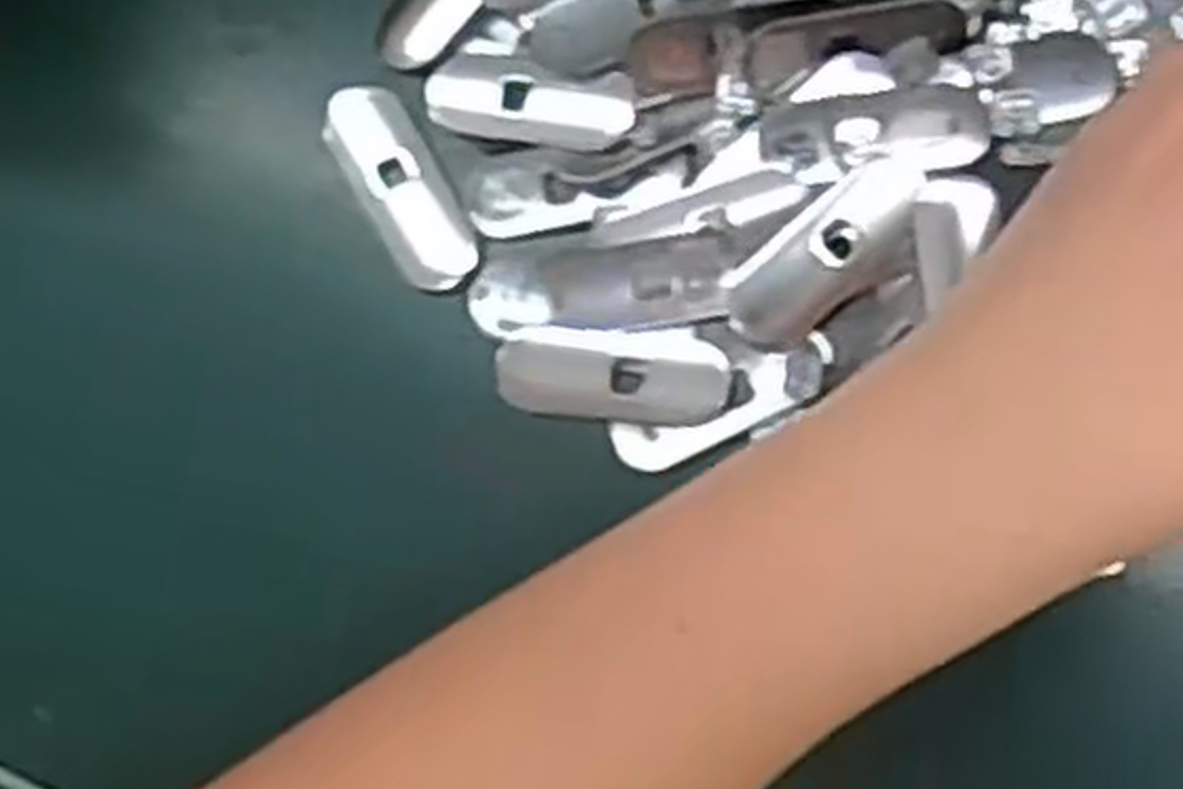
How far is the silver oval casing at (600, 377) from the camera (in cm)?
34.9
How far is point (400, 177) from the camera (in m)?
0.356
